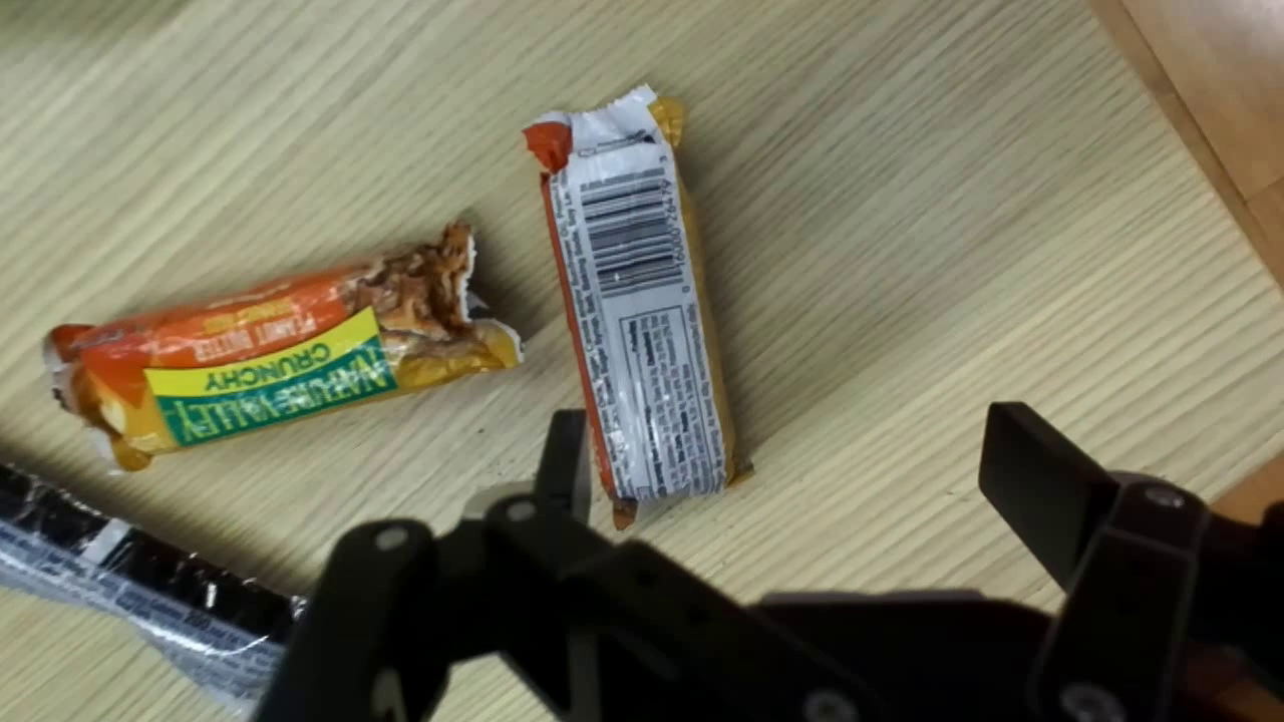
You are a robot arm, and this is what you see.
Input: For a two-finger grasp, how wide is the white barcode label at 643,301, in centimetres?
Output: About 3.4 cm.
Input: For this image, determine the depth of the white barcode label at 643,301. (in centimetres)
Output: About 20.3 cm.
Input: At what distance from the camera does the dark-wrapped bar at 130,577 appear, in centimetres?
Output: About 21.8 cm.
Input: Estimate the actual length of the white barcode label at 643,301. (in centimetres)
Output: About 10.2 cm.
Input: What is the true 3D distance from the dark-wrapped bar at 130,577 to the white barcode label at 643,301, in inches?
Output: About 6.8 in.
